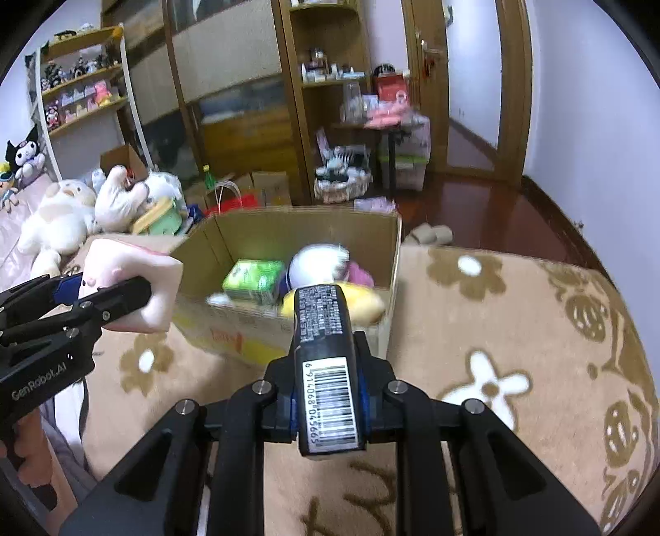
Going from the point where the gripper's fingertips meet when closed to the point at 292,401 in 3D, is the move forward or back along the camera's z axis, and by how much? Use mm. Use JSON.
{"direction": "back", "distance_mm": 54}

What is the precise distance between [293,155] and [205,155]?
1.986 feet

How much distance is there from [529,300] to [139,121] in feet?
6.654

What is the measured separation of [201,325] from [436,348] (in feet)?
0.793

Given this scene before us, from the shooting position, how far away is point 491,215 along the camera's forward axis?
1.257 m

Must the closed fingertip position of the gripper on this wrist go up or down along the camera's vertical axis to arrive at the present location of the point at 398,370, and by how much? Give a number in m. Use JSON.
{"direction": "down", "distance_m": 0.060}

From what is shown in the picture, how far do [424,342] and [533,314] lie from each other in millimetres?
156

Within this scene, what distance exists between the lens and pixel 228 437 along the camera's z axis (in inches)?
2.09

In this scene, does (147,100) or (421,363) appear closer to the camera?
(421,363)

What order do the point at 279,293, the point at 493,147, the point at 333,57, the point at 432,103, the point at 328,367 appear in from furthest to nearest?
1. the point at 493,147
2. the point at 432,103
3. the point at 333,57
4. the point at 279,293
5. the point at 328,367

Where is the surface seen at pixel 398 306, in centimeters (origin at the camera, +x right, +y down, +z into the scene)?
(8.3, 3.9, 29.6)

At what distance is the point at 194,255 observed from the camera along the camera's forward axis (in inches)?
11.40

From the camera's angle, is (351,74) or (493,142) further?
(493,142)

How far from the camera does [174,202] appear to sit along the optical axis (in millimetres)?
811

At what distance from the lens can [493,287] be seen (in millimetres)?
286

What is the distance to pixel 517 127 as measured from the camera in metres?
1.223

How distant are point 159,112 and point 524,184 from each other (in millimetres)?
2670

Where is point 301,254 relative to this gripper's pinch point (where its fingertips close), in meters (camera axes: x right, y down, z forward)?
(-0.029, -0.057, 0.133)

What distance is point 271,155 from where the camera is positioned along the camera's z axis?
4.310ft

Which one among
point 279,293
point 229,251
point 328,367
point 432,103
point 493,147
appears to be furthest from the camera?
point 493,147

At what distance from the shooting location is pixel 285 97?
3.329 feet

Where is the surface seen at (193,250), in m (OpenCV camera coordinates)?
(-0.171, -0.030, 0.289)

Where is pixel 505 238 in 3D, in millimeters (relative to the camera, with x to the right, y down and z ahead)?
(925, -187, 1099)

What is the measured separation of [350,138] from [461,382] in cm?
141.3

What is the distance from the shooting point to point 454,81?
119.6cm

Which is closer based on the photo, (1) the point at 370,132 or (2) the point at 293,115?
(2) the point at 293,115

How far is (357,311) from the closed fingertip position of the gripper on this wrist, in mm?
35
